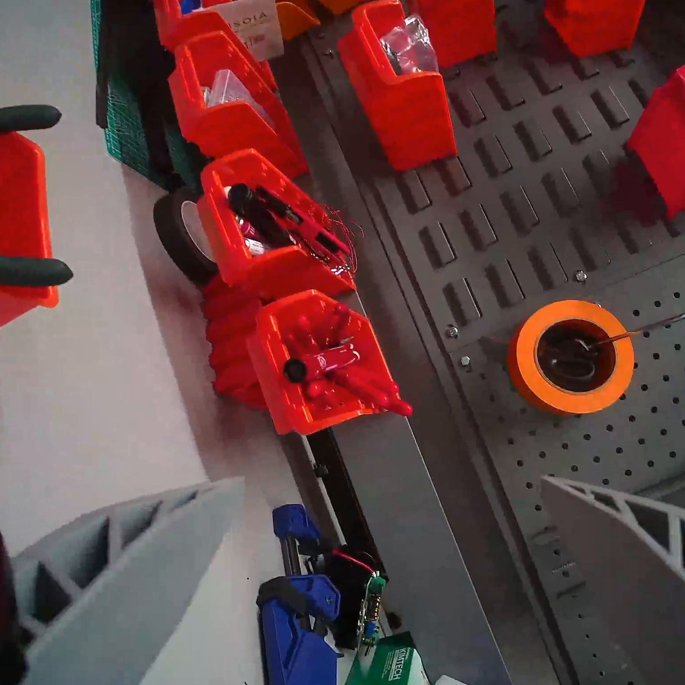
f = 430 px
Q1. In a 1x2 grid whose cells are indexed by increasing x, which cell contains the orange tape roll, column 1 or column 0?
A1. column 1

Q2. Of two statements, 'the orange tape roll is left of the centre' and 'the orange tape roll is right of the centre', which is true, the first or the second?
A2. the second

